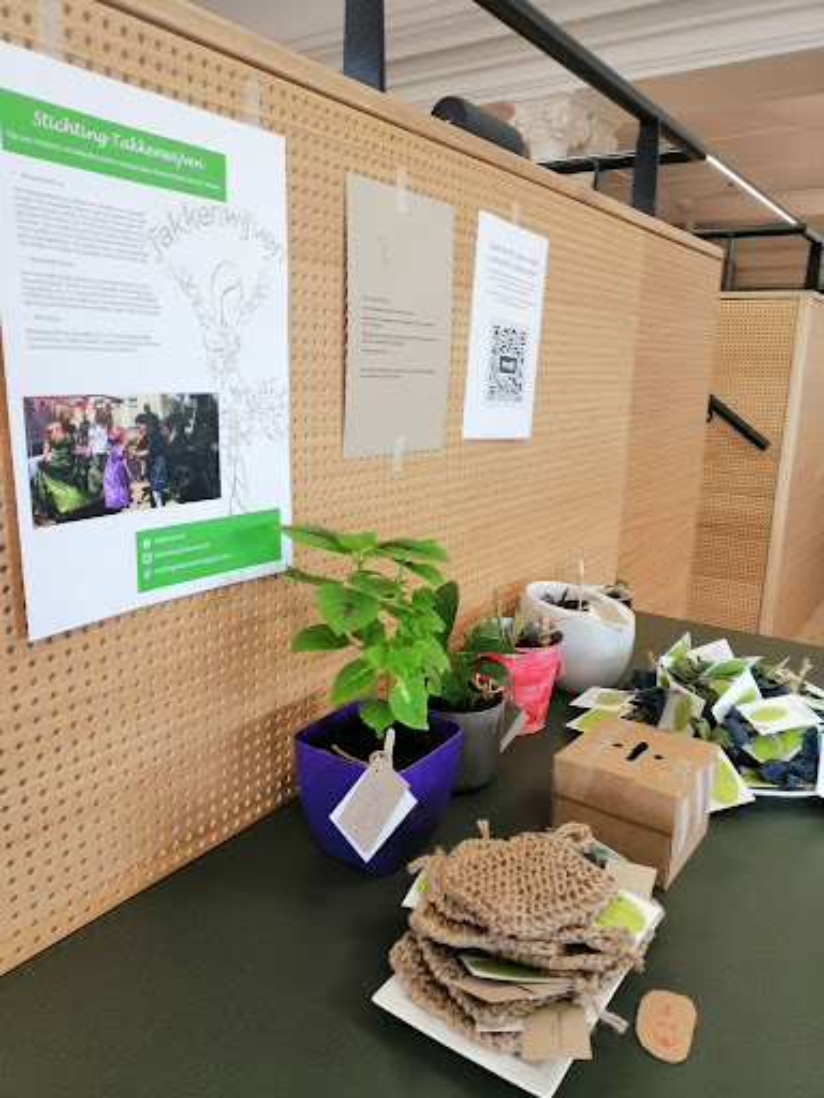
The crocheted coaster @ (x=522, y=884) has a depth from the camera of 0.761m.
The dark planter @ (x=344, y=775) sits 0.854m from the camera.
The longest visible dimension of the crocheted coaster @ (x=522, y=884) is 0.123m.
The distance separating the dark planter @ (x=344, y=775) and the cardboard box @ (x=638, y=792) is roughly 0.224m.
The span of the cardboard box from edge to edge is 0.126m.
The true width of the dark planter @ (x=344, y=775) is 0.127m.
